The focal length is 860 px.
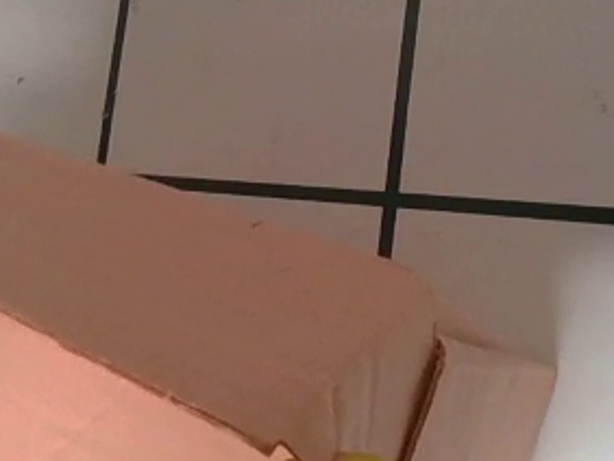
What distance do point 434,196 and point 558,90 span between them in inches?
1.57

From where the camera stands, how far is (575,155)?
7.96 inches

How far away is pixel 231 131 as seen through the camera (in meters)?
0.249

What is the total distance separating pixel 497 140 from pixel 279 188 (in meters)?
0.062

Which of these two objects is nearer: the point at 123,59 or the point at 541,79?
the point at 541,79

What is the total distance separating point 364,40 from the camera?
0.232 metres

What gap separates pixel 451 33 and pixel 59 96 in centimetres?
13.5

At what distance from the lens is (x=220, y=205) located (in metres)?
0.249

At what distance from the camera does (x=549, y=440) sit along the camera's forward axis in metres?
0.199

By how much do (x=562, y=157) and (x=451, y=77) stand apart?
0.117 feet

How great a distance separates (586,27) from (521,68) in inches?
0.71

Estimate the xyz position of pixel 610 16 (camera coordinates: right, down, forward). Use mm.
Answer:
(72, -51, 201)

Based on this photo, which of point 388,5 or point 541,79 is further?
point 388,5

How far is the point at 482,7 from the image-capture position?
0.711ft

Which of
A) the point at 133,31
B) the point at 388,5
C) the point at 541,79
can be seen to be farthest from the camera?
the point at 133,31

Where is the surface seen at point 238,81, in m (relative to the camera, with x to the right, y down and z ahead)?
(-0.020, -0.044, 0.250)

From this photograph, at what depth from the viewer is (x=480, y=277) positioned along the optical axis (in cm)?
21.0

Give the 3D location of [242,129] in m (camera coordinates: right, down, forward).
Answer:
(-0.018, -0.029, 0.247)

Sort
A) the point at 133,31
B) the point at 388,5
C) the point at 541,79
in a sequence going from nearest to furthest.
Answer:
the point at 541,79 → the point at 388,5 → the point at 133,31

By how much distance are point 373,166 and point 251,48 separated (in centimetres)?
5.4

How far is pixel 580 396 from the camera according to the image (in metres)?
0.197

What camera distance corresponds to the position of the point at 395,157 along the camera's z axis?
22.4cm
